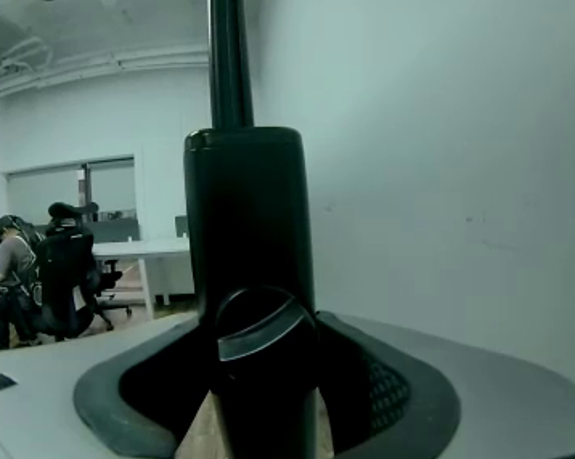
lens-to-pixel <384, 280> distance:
0.7 m
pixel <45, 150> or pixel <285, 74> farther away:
Pixel <45, 150>
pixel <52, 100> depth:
2.0 m
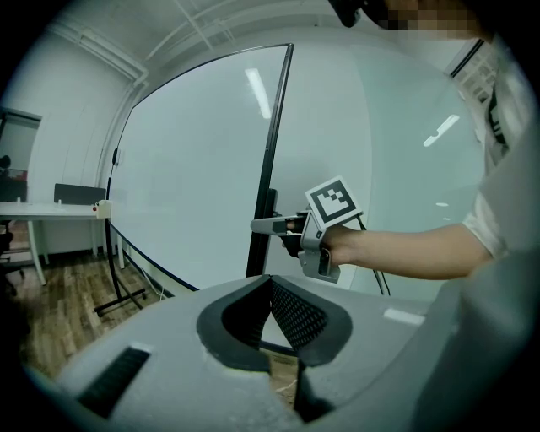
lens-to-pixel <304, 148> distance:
0.6 m
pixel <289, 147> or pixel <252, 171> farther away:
Pixel <289, 147>
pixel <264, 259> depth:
0.3 m
